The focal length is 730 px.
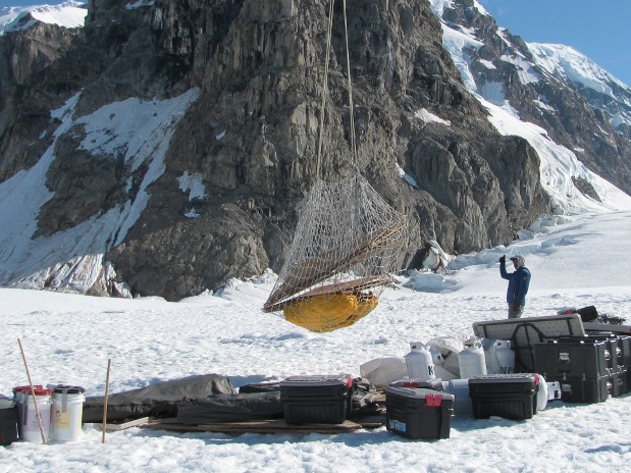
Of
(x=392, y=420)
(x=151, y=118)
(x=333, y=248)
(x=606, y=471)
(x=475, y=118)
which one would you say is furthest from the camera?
(x=475, y=118)

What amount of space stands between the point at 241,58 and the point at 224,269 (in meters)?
12.7

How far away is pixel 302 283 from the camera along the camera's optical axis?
12235 mm

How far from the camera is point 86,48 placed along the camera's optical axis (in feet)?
160

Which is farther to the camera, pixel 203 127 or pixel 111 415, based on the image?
pixel 203 127

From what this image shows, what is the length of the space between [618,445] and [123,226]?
32.0 metres

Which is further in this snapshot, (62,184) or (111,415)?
(62,184)

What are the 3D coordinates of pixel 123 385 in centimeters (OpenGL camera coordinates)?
(-271, -210, -1033)

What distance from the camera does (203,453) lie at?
687 centimetres

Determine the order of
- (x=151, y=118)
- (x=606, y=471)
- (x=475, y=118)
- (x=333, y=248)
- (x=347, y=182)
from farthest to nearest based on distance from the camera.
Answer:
(x=475, y=118) → (x=151, y=118) → (x=347, y=182) → (x=333, y=248) → (x=606, y=471)

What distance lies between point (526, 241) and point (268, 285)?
61.5ft

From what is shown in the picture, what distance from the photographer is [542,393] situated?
8072mm

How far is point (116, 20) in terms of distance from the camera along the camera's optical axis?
162ft

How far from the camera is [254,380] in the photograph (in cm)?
1061

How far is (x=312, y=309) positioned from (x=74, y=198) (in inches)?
1189

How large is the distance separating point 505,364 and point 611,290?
15.4 metres

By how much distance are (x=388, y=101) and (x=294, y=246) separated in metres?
32.7

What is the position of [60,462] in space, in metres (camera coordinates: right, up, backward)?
(-2.26, -1.99, -6.51)

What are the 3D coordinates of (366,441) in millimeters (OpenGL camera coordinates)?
(489, -1979, -7211)

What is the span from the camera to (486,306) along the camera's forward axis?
19.4 meters

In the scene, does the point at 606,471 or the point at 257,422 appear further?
the point at 257,422

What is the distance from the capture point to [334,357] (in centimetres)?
1317

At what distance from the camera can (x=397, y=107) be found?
150 ft
